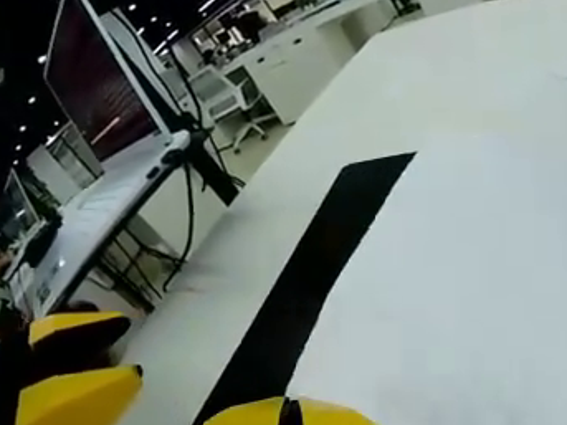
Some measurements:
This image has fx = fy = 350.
### How far does the spot at pixel <341, 144> lie from the point of view of this shot?
A. 114 millimetres
B. 225 millimetres
C. 445 millimetres
D. 58 millimetres
C

### Tell me the distance from the viewpoint to the spot at pixel <424, 389>.
A. 82 millimetres
B. 154 millimetres
B

### What's the z-distance of the page at pixel <518, 323> from the camera?
A. 97 millimetres
B. 224 millimetres
C. 148 millimetres
C

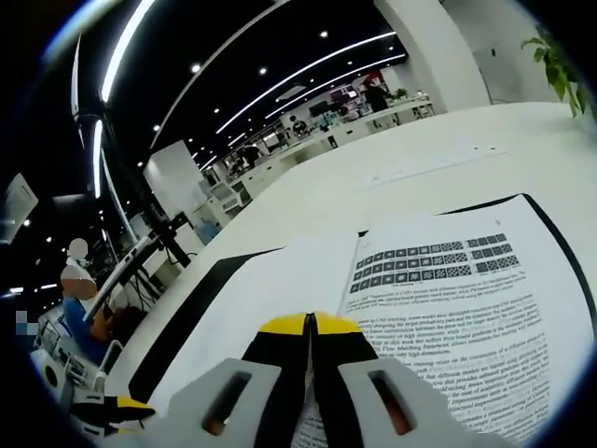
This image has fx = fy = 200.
### How far does the printed white page at pixel <448, 317> lie from the point of view of this shot?
A. 54 millimetres
B. 78 millimetres
B

### Tell me the distance from the viewpoint to the spot at pixel <325, 79>.
A. 2759 millimetres
B. 4908 millimetres
C. 872 millimetres
D. 1551 millimetres
B

### What's the z-distance of the spot at pixel <169, 111> from the camera?
A. 5115 millimetres
B. 2460 millimetres
B

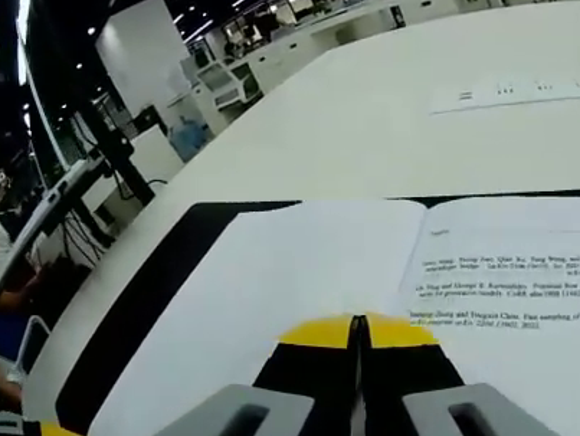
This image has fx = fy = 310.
### How far does the spot at pixel <189, 98> lie from the point of view of this shot?
A. 1974 millimetres
B. 3765 millimetres
B

### Tell me the distance from the viewpoint to the blank page at pixel <300, 265>.
A. 98 millimetres
B. 52 millimetres
C. 185 millimetres
D. 28 millimetres
C

### What's the z-distance of the spot at pixel <340, 121> from the camera?
A. 658 millimetres
B. 342 millimetres
B

